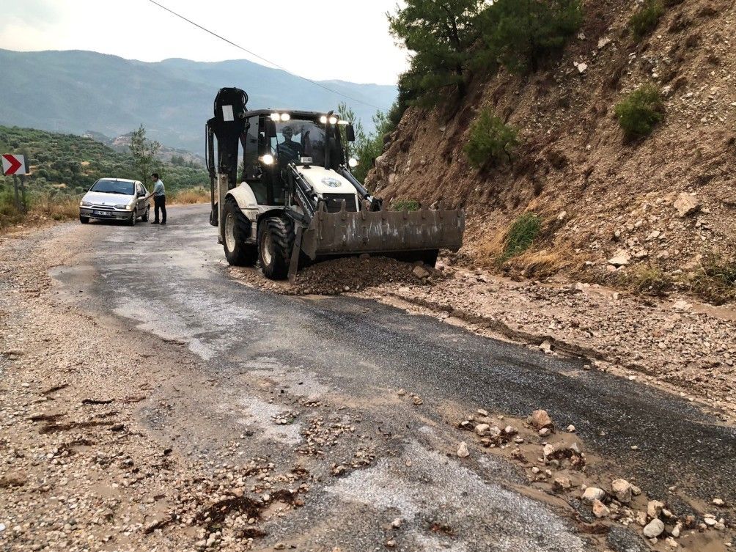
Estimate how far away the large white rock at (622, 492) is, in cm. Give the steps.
Opposite edges: (622, 478), (622, 503)
Physical size ≈ 14.9 cm
Size in the image = 503 - 478 = 25 px
Focal length ≈ 540 px
Distance from the camera = focal length * physical size / size in the image = 540 * 14.9 / 25 = 321.8 cm
